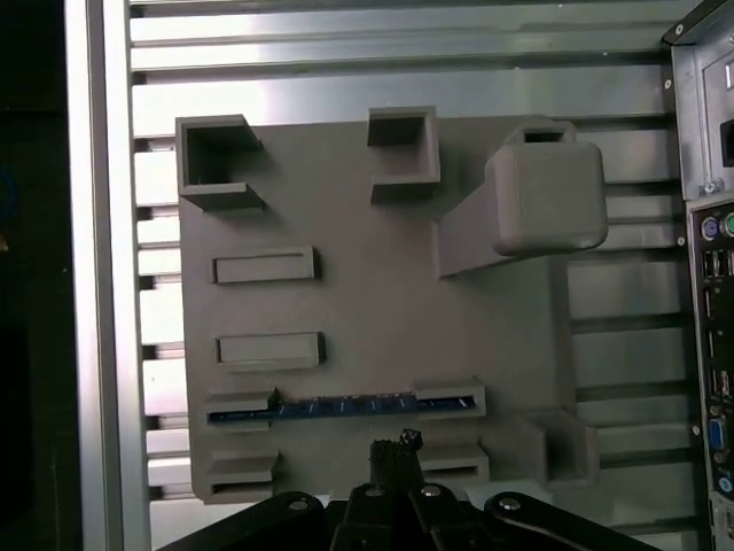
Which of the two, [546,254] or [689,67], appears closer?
[546,254]

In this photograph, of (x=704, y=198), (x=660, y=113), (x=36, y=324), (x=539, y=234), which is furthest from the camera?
(x=36, y=324)

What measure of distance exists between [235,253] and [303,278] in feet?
0.125

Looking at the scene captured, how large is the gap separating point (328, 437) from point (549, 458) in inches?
4.60

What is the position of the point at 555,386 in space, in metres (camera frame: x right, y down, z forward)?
(0.108, 0.059, 0.256)

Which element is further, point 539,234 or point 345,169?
point 345,169

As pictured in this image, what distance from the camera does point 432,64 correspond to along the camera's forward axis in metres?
0.266

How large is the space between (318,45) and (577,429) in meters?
0.255

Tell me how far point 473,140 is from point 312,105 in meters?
0.095

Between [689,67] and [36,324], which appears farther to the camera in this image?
[36,324]

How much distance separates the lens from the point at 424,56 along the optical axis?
0.266m

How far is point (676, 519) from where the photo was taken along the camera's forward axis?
0.857 feet

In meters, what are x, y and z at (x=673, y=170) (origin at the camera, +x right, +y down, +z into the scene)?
(0.184, -0.066, 0.268)

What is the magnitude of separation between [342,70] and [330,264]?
0.115 meters

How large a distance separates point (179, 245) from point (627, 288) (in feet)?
0.861

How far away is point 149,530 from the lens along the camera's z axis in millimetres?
252

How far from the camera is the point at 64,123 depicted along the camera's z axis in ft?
3.509

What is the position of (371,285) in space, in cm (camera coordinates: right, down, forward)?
(0.3, 0.2, 25.4)

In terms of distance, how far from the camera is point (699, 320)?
252 millimetres

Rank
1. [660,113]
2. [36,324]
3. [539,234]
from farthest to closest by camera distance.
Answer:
[36,324] > [660,113] > [539,234]

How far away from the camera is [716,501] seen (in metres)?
0.247

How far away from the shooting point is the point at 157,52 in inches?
10.36

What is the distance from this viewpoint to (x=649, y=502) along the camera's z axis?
26.1 cm
